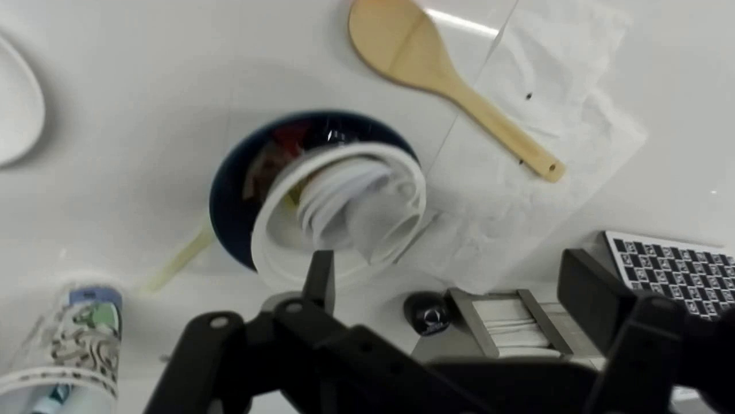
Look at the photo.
Pixel column 289, row 33 or the metal napkin holder at pixel column 472, row 324, farther from camera?

the metal napkin holder at pixel column 472, row 324

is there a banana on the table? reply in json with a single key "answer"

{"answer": "no"}

Checking: how far is pixel column 294, row 163 from my camera right now? Answer in centimetres. Round it. Say it as you would aloud.

thirty-three centimetres

Looking at this photo, is pixel column 194, row 308 or the white bowl at pixel column 281, row 229 farther from where the picture was taken?

pixel column 194, row 308

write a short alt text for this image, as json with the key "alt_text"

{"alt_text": "view from above of a white table with a wooden spoon, a dark blue bowl holding white containers, and a black gripper in front"}

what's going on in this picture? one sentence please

a robot gripper is over a white table with a dark blue bowl that has white containers in it, a wooden spoon on some napkins, a patterned paper cup and part of a keyboard.

Taking depth into account, what's the distance between pixel column 678, row 266 and the metal napkin holder at pixel column 472, row 324? Answer in centimetres. Round it. Say it as you would aloud.

thirty-two centimetres

